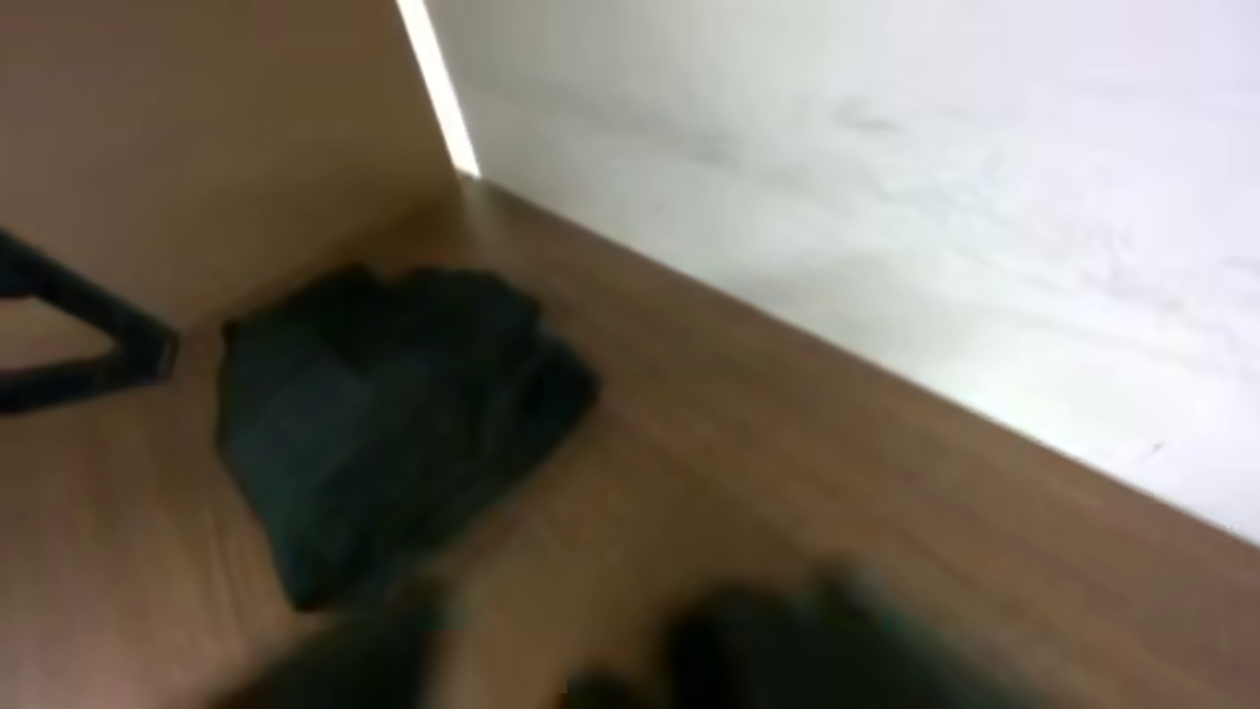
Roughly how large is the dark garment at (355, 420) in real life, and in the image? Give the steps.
Physical size ≈ 20.3 cm
Edges: (251, 500), (520, 294)
Apparent size = sqrt((520 - 251)^2 + (500 - 294)^2) = 339 px
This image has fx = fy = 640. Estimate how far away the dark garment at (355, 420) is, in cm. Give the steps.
Distance = focal length * physical size / apparent size = 640 * 20.3 / 339 = 38.3 cm
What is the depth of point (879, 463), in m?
0.391
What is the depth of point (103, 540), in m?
0.446
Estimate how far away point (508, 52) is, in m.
0.583
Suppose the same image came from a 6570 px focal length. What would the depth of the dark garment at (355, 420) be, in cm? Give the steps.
Distance = focal length * physical size / apparent size = 6570 * 20.3 / 339 = 393.4 cm
